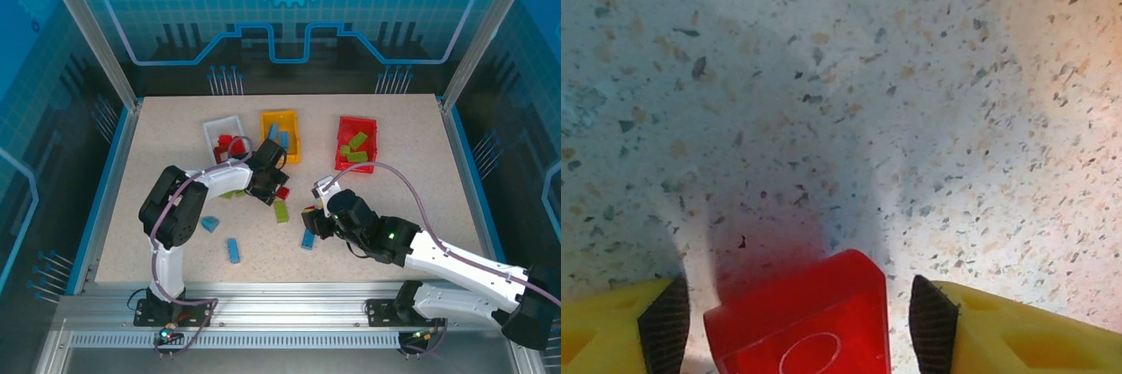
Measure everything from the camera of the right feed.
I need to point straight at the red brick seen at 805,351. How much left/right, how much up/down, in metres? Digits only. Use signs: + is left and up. -0.001, -0.005
